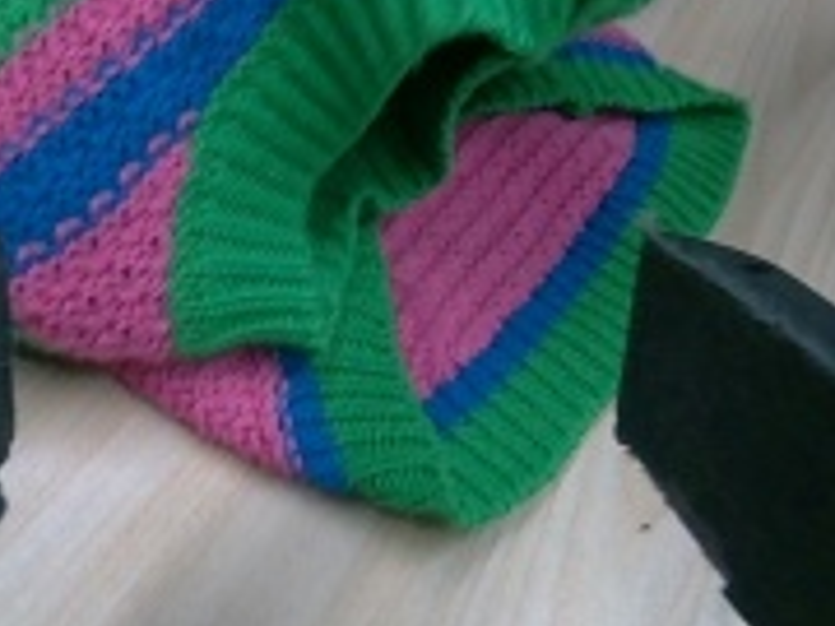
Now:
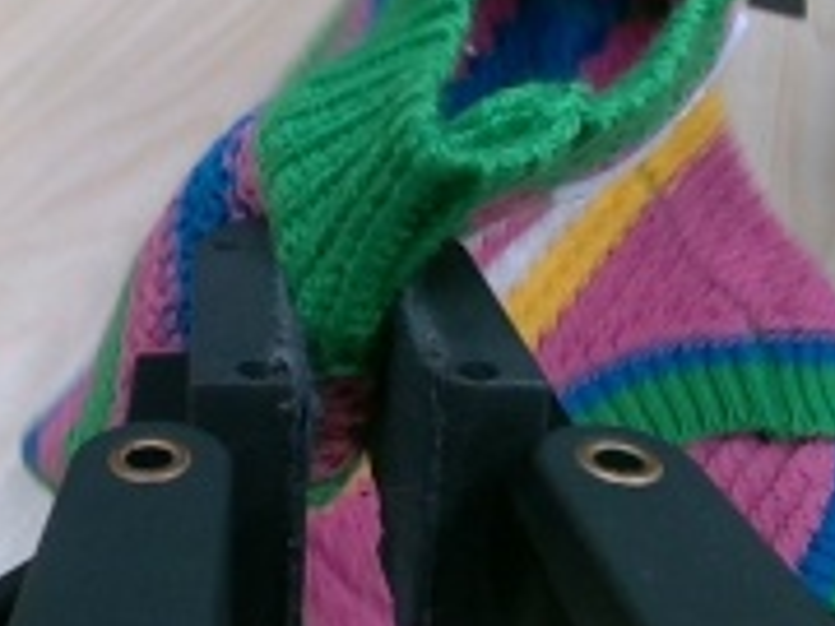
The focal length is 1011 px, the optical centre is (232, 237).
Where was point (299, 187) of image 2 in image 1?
moved
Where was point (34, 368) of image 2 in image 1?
out of view
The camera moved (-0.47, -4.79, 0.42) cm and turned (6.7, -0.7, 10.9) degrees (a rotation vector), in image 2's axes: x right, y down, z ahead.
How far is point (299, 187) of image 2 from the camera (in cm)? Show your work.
In image 1: it moved, so can't triangulate
Estimated depth ≈ 9.8 cm
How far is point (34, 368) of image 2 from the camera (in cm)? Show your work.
In image 1: out of view, so can't triangulate
Estimated depth ≈ 22.7 cm
